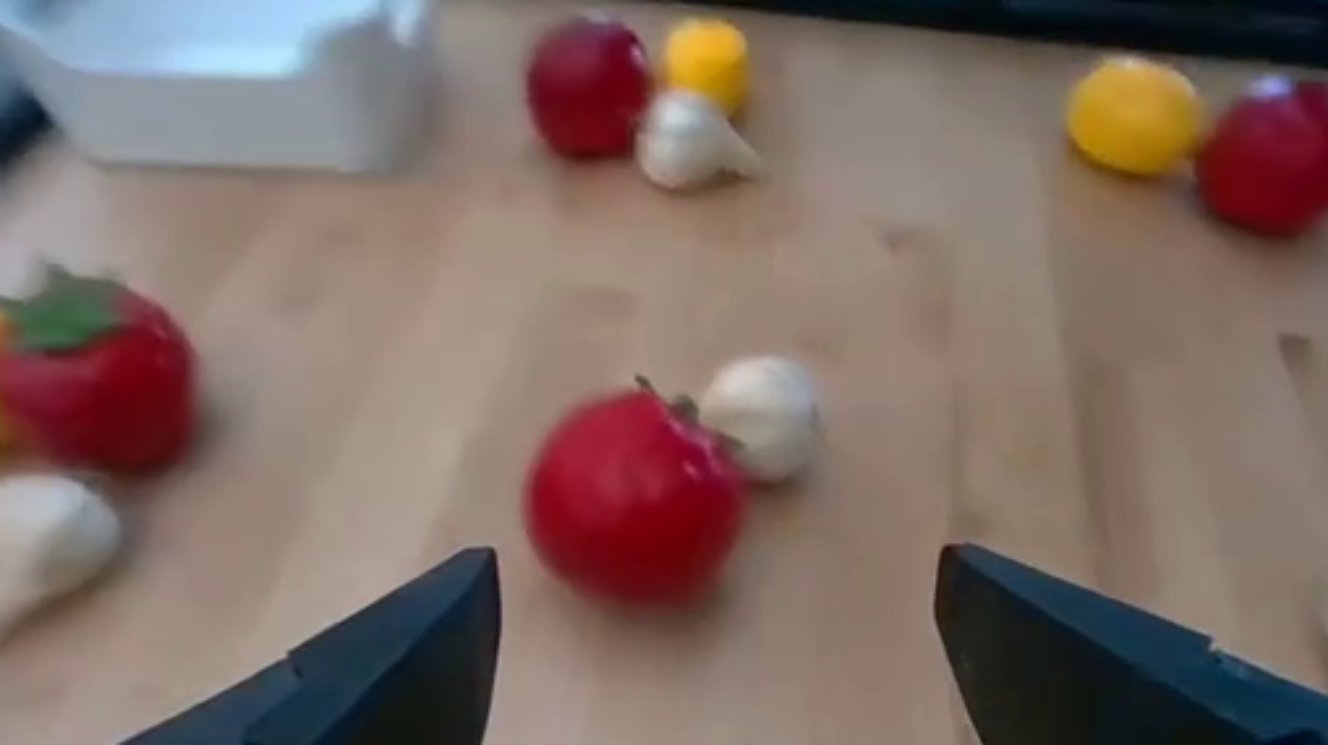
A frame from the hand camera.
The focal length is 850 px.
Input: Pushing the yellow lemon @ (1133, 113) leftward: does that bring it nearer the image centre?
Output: yes
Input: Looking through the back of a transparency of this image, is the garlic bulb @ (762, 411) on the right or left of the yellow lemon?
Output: right
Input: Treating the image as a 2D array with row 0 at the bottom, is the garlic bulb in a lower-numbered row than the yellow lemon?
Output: yes
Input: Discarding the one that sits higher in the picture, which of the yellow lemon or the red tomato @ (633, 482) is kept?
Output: the red tomato
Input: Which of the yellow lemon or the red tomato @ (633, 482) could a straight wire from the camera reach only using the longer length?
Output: the yellow lemon
